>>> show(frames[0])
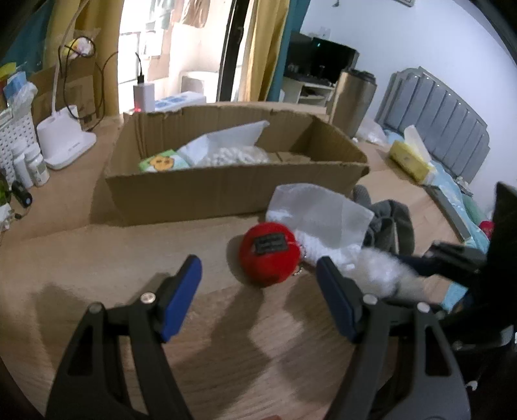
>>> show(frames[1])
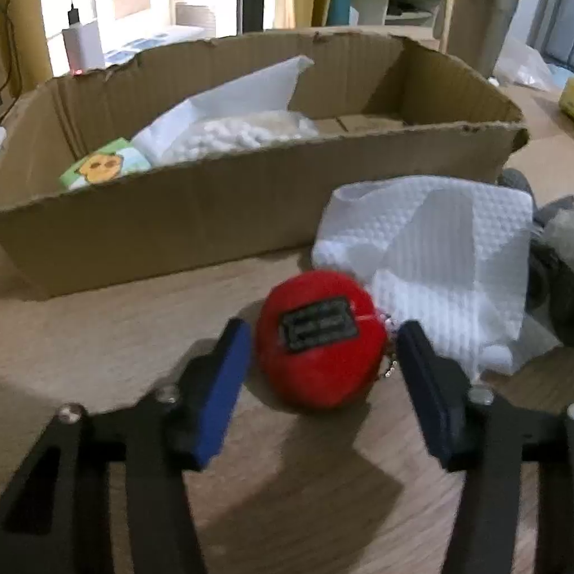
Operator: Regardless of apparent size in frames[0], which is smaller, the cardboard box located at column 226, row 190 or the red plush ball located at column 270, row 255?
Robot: red plush ball
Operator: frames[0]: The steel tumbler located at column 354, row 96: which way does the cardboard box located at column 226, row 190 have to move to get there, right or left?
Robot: right
